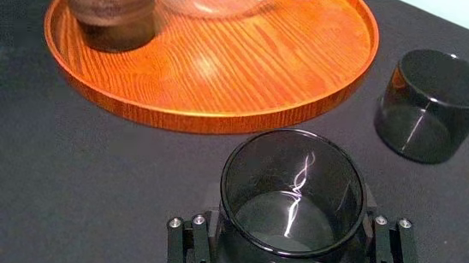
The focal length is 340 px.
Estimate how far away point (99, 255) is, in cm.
17.7
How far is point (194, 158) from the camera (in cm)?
23.0
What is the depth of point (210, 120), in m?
0.237
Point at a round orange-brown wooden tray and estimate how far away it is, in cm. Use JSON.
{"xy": [275, 67], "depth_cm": 31.0}
